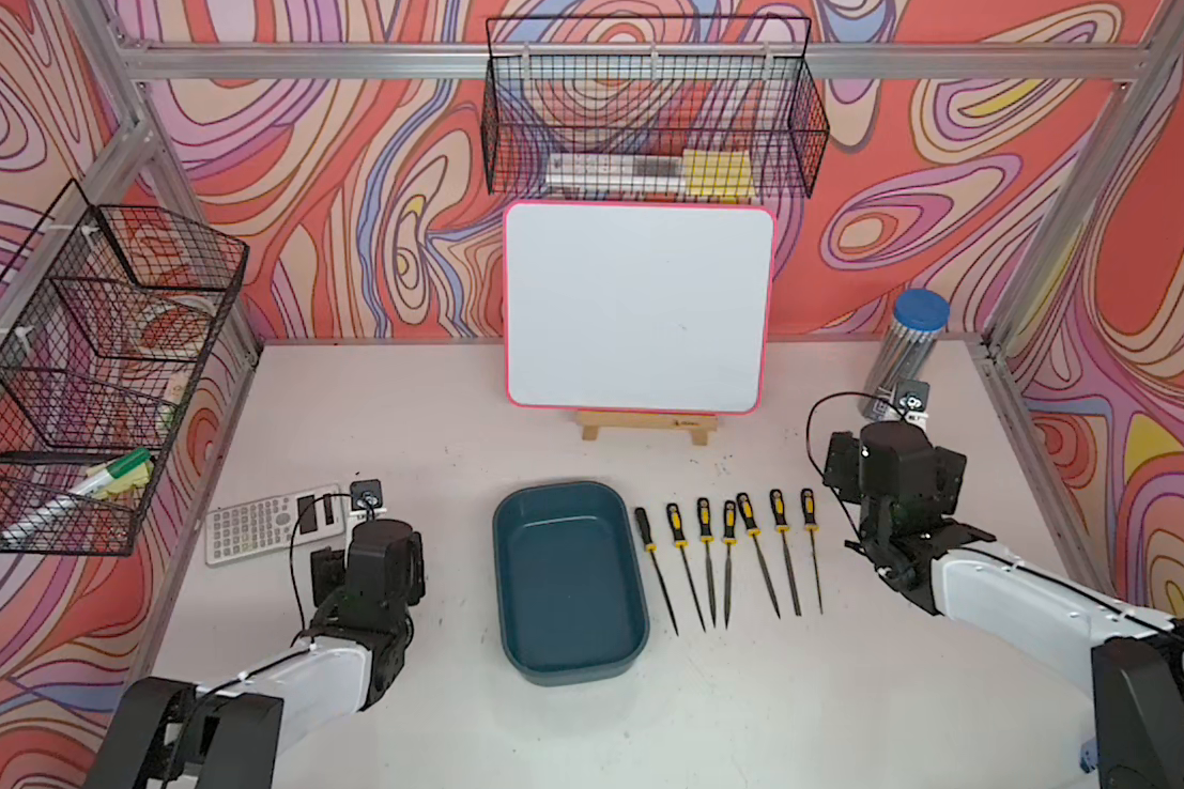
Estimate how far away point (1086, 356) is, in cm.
105.6
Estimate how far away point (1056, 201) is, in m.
1.07
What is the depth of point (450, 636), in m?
0.92
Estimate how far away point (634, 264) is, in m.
1.01
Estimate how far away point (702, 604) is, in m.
0.94
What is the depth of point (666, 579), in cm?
96.9
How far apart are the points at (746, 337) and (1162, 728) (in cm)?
67.1
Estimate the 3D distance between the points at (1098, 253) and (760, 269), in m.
0.46
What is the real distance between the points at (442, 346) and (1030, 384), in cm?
91.2
